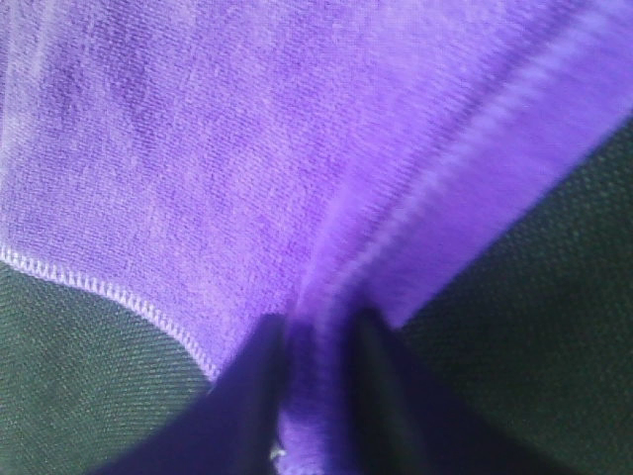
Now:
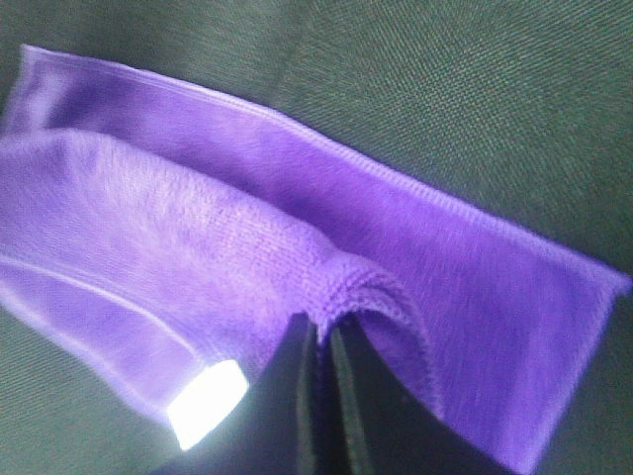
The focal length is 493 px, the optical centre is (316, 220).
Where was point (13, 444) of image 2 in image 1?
out of view
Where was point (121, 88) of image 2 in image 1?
out of view
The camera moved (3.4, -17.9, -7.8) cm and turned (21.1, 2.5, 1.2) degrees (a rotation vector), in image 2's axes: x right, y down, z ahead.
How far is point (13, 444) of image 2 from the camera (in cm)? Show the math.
Match in image 1: out of view, so can't triangulate
Depth ≈ 24.6 cm
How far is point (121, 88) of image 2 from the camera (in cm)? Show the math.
Match in image 1: out of view, so can't triangulate
Depth ≈ 23.6 cm
